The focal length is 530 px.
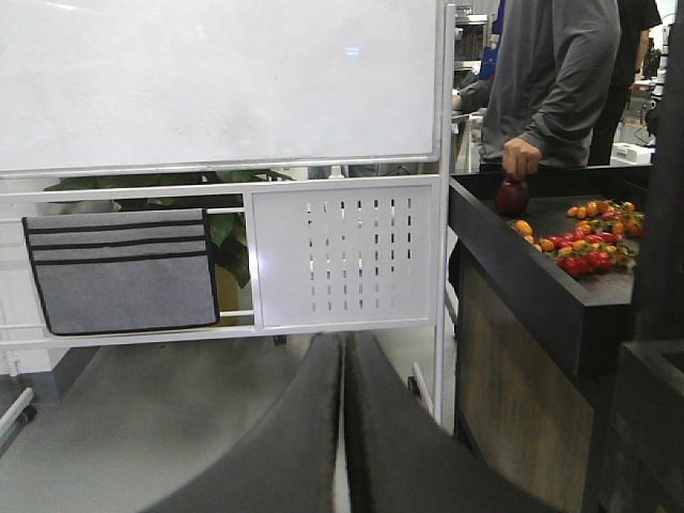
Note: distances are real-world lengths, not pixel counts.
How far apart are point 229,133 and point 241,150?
4.4cm

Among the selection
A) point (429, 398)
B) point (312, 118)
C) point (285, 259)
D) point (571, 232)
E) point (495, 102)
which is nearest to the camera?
point (571, 232)

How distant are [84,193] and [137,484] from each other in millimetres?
772

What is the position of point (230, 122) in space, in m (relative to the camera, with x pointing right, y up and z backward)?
(-0.241, 0.257, -1.158)

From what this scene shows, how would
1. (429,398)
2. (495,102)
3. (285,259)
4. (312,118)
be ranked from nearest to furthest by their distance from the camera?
(312,118)
(285,259)
(495,102)
(429,398)

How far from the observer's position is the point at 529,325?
926 mm

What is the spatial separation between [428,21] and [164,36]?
21.86 inches

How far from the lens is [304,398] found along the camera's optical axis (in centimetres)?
8.7

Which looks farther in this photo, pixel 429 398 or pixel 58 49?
pixel 429 398

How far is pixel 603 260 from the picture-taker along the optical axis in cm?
89.6

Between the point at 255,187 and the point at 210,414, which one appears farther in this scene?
the point at 210,414

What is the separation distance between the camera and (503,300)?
1.037 meters

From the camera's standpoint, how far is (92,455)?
1.495m

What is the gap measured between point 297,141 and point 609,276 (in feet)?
2.228

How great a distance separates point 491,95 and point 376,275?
0.581m

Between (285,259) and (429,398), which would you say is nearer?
(285,259)

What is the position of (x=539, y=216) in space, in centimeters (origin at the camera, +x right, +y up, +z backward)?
(44.4, 5.1, -118.3)

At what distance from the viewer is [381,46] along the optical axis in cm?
113.6

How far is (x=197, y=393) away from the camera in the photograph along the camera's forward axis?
5.773 ft

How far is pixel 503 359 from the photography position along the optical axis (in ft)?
3.494

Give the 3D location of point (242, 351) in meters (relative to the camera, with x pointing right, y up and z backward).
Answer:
(-0.375, -0.427, -2.016)

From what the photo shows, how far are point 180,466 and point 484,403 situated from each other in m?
0.837

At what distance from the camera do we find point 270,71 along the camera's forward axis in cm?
113.6
